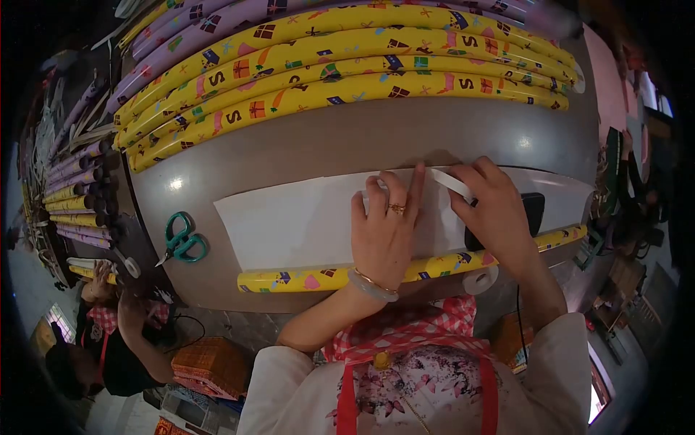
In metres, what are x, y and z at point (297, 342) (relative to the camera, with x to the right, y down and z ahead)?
(-0.070, 0.175, 0.273)

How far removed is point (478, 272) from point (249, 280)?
366mm

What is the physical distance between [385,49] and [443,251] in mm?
269

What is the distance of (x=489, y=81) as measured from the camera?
0.606 ft

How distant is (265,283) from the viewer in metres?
0.296

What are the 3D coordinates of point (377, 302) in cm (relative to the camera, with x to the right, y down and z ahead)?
(3.4, 9.3, 23.5)

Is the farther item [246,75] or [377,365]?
[377,365]

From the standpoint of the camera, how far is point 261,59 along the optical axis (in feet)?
0.519

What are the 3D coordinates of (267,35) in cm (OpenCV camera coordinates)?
(-7.6, -17.5, 14.8)

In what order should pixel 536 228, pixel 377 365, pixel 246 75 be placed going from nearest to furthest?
pixel 246 75, pixel 377 365, pixel 536 228

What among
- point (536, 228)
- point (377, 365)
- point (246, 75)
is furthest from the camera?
point (536, 228)

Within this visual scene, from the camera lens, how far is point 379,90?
0.199 m

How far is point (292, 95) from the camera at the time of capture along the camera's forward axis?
7.79 inches

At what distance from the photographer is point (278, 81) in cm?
19.3

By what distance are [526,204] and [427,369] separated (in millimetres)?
284

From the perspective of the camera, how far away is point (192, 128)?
206 millimetres

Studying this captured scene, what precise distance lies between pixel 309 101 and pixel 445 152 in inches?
6.87

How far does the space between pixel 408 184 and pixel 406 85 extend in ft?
0.365

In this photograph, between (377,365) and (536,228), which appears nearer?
(377,365)

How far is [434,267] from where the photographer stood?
288 millimetres

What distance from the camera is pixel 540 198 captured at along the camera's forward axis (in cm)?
26.3

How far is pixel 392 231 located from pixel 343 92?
15.3 centimetres
